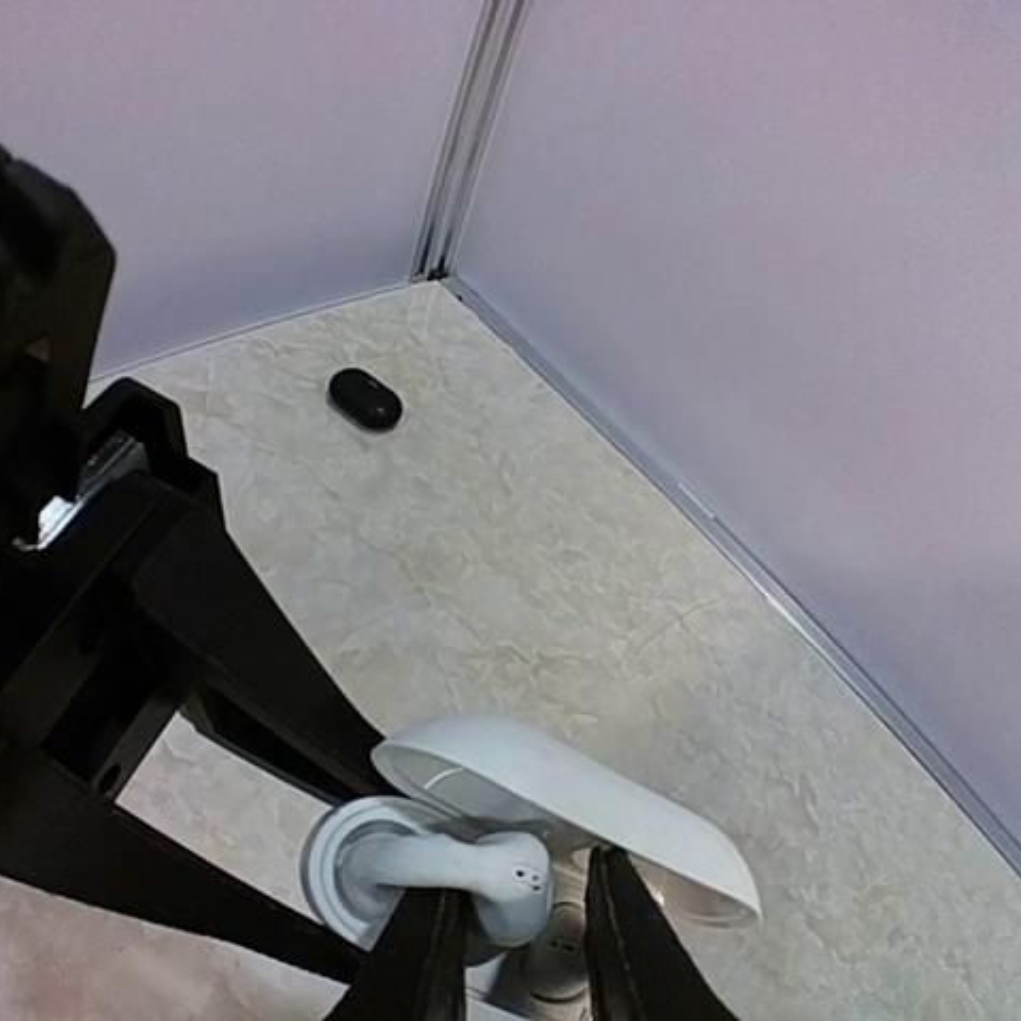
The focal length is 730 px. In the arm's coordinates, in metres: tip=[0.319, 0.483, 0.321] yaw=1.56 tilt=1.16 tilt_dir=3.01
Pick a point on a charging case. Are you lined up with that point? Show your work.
Charging case: at (473, 775)
Where the gripper would land if lowered vertically: (524, 881)
Error right in the image: about -0.010 m
Error up in the image: about 0.012 m
Image right, in the arm's axes = (cos(yaw), sin(yaw)) = (cos(1.56), sin(1.56)) = (0.011, 1.000)
Image up, in the arm's axes = (-sin(yaw), cos(yaw)) = (-1.000, 0.011)
Move = error right * image right + error up * image up = -0.010 * (0.011, 1.000) + 0.012 * (-1.000, 0.011) = (-0.012, -0.010) m
Target = tip + move = (0.319, 0.483) + (-0.012, -0.010) = (0.307, 0.473) m
Length of the move = sqrt((-0.012)^2 + (-0.010)^2) = 0.016 m
Lined up (within 0.02 m)? 0.016 < 0.02, so yes
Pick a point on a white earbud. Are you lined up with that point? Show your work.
White earbud: at (500, 871)
Where the gripper would land if lowered vertically: (524, 881)
Error right in the image: about -0.007 m
Error up in the image: about -0.002 m
Image right, in the arm's axes = (cos(yaw), sin(yaw)) = (cos(1.56), sin(1.56)) = (0.011, 1.000)
Image up, in the arm's axes = (-sin(yaw), cos(yaw)) = (-1.000, 0.011)
Move = error right * image right + error up * image up = -0.007 * (0.011, 1.000) + (-0.002) * (-1.000, 0.011) = (0.002, -0.007) m
Target = tip + move = (0.319, 0.483) + (0.002, -0.007) = (0.321, 0.476) m
Length of the move = sqrt(0.002^2 + (-0.007)^2) = 0.007 m
Lined up (within 0.02 m)? 0.007 < 0.02, so yes
